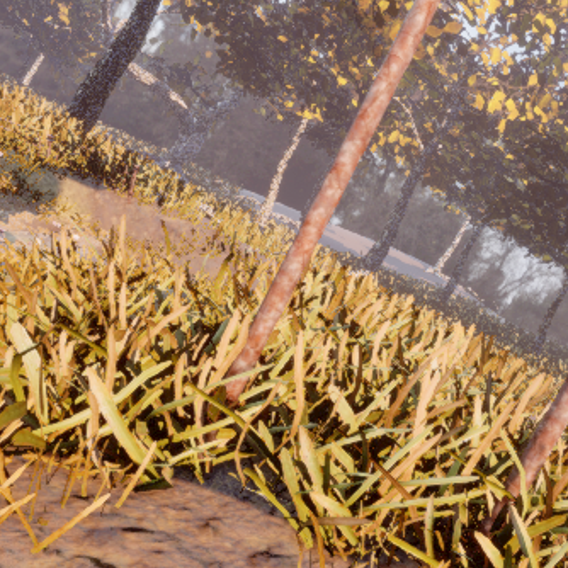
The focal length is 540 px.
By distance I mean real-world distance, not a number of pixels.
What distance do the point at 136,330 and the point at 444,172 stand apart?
44382 mm

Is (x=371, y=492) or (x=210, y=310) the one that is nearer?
(x=371, y=492)

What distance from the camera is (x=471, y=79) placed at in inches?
1610

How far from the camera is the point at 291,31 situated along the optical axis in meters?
44.7

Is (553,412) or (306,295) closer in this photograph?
(553,412)

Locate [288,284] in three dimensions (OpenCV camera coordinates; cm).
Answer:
(5, 3, 385)

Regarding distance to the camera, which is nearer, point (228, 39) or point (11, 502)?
point (11, 502)

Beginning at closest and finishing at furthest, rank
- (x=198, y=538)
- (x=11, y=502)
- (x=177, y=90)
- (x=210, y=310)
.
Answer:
(x=11, y=502), (x=198, y=538), (x=210, y=310), (x=177, y=90)

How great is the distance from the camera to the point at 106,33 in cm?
5962

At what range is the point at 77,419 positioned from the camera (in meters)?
3.39

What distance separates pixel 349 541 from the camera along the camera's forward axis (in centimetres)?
317

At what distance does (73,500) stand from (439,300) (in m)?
45.4

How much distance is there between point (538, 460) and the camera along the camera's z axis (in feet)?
10.9

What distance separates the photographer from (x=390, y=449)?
380 cm

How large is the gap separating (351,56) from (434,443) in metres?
46.1

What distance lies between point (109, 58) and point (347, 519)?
89.4ft

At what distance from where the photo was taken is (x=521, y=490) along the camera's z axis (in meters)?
3.19

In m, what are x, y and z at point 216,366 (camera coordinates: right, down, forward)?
(-0.49, 0.66, 4.26)

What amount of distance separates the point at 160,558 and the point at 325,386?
97.5 inches

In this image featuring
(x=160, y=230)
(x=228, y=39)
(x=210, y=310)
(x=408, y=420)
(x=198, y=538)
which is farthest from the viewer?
(x=228, y=39)

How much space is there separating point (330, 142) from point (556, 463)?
5516 centimetres

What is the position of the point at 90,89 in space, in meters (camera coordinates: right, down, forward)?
(-8.03, -8.15, 26.64)

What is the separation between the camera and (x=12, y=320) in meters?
4.46
